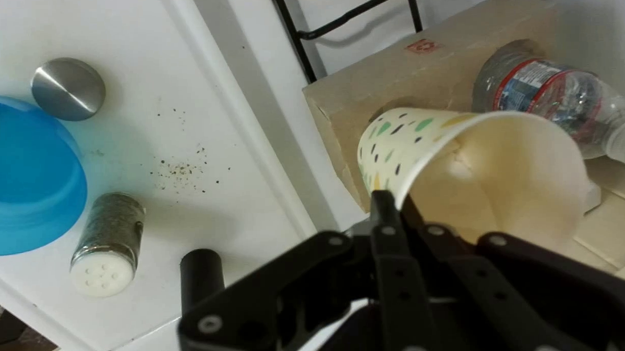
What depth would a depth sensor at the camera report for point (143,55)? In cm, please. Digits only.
29.4
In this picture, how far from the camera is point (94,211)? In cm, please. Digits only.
30.7
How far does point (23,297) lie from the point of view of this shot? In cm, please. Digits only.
35.3
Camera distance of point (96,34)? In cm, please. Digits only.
27.8
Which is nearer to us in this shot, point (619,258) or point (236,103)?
point (236,103)
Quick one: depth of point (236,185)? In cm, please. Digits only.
36.6
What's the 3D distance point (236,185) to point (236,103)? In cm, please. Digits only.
8.1
